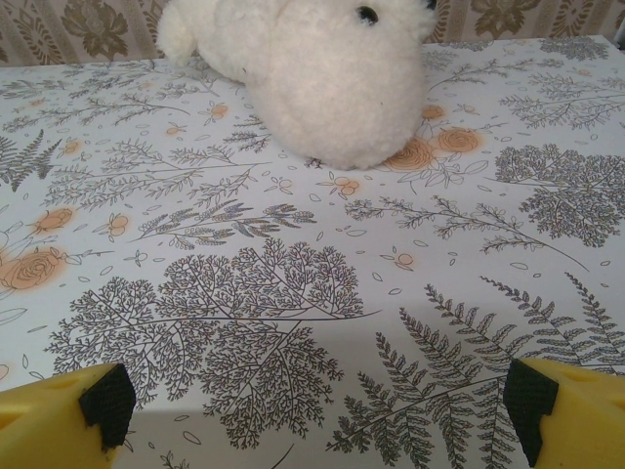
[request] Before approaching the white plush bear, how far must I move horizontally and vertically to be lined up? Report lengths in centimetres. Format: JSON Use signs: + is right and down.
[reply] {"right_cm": 0.8, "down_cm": -6.4}
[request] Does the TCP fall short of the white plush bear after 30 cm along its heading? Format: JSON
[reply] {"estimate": false}
